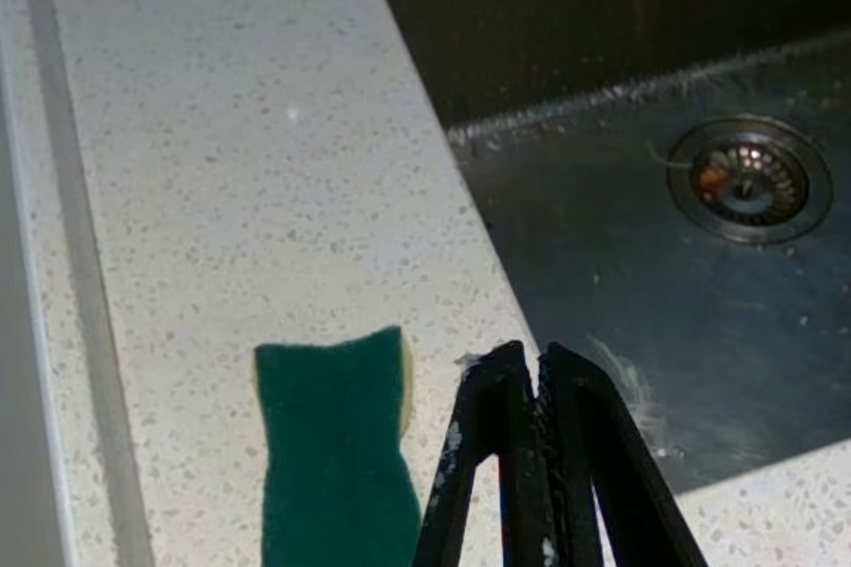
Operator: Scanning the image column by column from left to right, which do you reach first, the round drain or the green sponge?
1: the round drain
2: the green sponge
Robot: 2
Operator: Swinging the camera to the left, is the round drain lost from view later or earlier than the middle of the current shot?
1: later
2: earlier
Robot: 2
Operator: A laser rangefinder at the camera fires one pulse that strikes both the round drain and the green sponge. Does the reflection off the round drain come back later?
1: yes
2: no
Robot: 1
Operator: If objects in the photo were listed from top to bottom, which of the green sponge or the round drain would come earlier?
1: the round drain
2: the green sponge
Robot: 1
